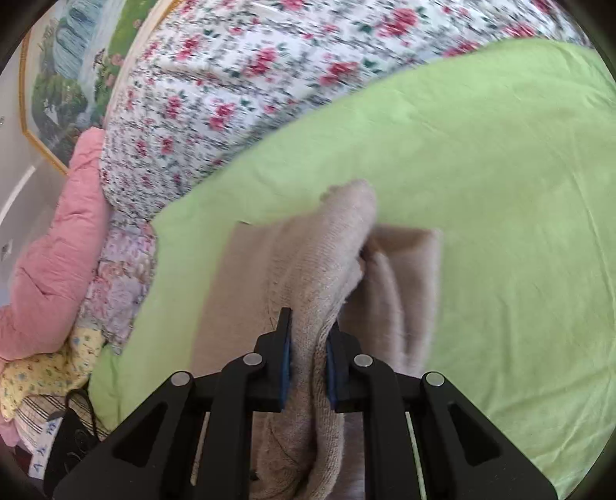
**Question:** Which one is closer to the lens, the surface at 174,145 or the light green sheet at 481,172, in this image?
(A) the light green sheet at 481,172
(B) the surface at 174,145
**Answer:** A

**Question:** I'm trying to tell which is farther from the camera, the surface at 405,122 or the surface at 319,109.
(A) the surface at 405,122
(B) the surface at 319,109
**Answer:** B

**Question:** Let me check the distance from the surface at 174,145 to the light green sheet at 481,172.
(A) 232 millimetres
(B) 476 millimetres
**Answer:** B

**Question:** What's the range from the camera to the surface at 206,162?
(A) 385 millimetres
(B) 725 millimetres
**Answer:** A

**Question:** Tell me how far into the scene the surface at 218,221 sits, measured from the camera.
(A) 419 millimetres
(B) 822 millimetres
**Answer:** A

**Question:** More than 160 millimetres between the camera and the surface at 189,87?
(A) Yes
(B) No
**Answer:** A

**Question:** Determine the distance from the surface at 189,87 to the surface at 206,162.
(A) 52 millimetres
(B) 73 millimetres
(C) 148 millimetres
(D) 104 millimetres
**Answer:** C

